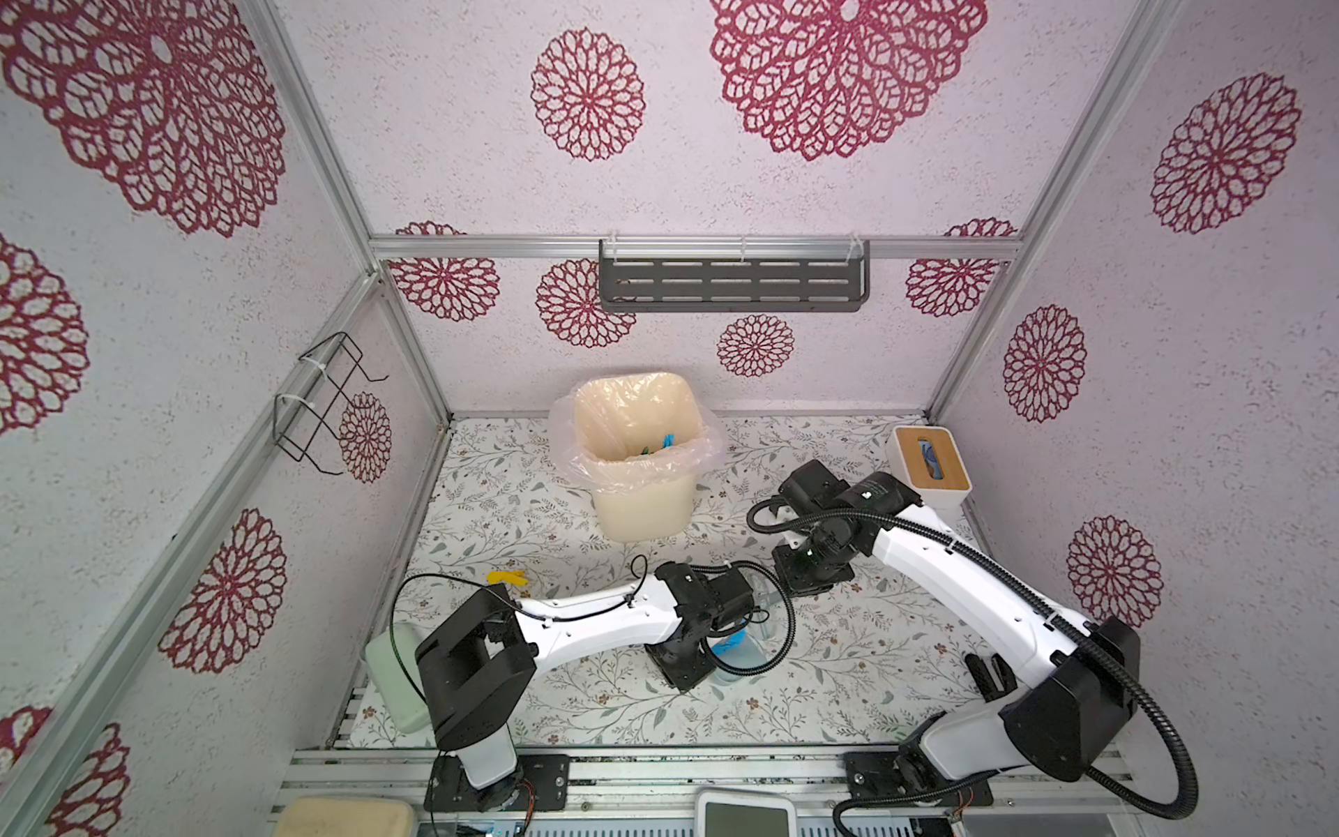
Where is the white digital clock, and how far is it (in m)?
(720, 812), 0.698 m
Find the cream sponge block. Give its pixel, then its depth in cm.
(388, 817), 69.7 cm
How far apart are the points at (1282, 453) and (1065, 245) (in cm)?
47.5
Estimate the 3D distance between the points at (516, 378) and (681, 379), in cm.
45.8
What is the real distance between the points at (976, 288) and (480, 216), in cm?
95.9
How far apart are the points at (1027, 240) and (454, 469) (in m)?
1.201
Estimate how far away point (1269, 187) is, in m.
0.584
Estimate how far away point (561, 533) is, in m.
1.035
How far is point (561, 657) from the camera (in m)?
0.497
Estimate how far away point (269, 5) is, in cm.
68.7
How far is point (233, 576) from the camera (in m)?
0.674
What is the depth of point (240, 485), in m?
0.636
